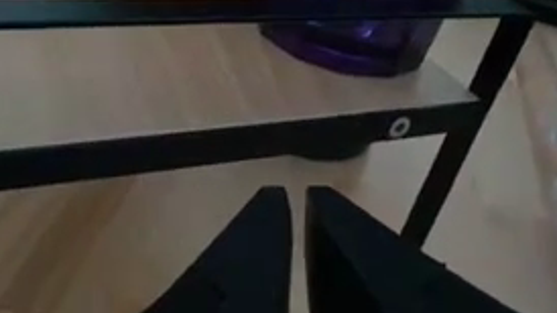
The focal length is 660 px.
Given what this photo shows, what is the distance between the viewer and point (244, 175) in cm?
40.1

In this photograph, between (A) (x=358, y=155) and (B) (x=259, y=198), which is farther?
(A) (x=358, y=155)

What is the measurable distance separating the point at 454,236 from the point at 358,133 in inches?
8.91

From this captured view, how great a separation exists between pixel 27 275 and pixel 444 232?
23.8cm

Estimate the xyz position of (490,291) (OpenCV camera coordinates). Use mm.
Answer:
(116, 74, 374)

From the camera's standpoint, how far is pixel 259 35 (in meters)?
0.219

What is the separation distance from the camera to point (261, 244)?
8.2 cm

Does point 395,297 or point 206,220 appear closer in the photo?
point 395,297

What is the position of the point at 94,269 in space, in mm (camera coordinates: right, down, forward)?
(-90, 55, 322)

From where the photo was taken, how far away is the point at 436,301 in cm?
6.8

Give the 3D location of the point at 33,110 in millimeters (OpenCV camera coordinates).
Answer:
(-62, -11, 162)

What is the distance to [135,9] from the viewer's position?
0.475ft

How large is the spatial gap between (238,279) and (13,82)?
12.0 centimetres

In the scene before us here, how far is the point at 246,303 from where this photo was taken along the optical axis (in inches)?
2.66

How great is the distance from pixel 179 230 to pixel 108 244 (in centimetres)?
3.9

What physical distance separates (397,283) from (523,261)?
35.6cm

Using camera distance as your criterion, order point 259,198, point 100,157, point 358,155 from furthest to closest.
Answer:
1. point 358,155
2. point 100,157
3. point 259,198

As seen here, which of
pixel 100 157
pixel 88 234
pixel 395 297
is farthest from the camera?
pixel 88 234

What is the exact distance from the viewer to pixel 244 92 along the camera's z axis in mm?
191

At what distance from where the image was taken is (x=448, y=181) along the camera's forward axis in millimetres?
241

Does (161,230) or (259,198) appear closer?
(259,198)

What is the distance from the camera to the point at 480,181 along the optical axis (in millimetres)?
457
